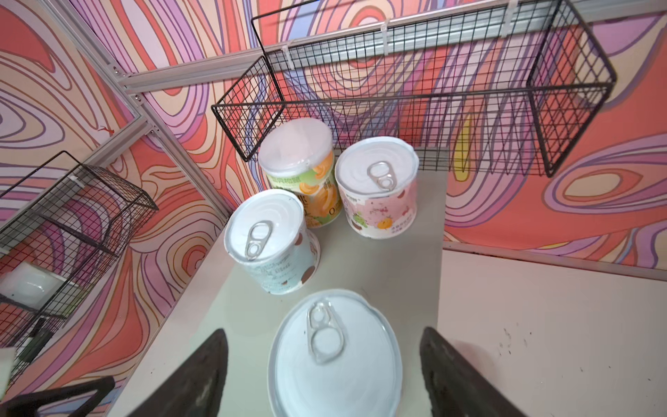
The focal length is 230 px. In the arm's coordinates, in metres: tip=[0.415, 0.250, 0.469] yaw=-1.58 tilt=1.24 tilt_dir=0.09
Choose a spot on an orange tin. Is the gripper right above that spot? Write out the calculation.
Orange tin: pixel (336, 357)
Where the gripper would land: (340, 368)
Offset right in the image ≈ -0.002 m
Offset up in the image ≈ 0.005 m
Image right, in the arm's axes = (cos(yaw), sin(yaw)) = (cos(-1.58), sin(-1.58)) = (-0.009, -1.000)
Image up, in the arm's axes = (-sin(yaw), cos(yaw)) = (1.000, -0.009)
Move = offset right * image right + offset up * image up = -0.002 * (-0.009, -1.000) + 0.005 * (1.000, -0.009) = (0.005, 0.002) m
Goal = tip + move = (0.415, 0.250) + (0.005, 0.002) = (0.420, 0.252) m
Distance to move = sqrt(0.005^2 + 0.002^2) = 0.005 m
Lined up (within 0.02 m)? 0.005 < 0.02, so yes
